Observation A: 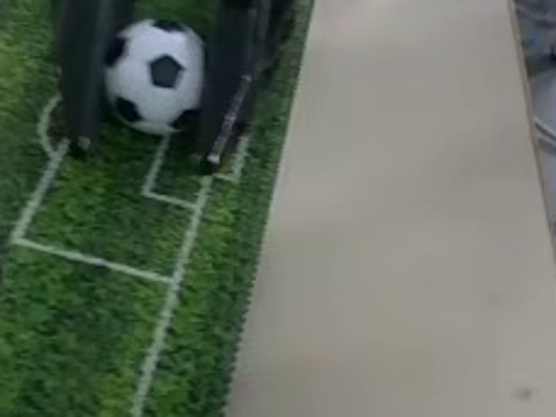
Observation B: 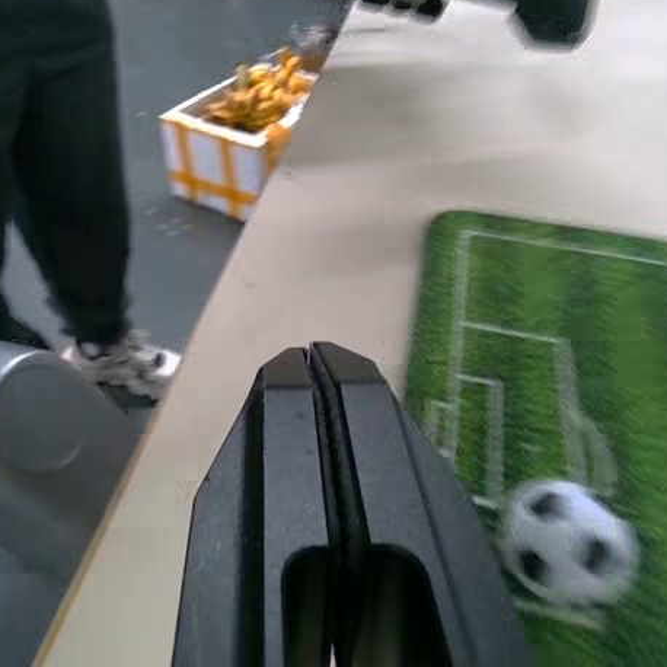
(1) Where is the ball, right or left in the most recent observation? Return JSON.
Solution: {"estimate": "right"}
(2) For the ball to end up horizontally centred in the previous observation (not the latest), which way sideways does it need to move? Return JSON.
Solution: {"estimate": "right"}
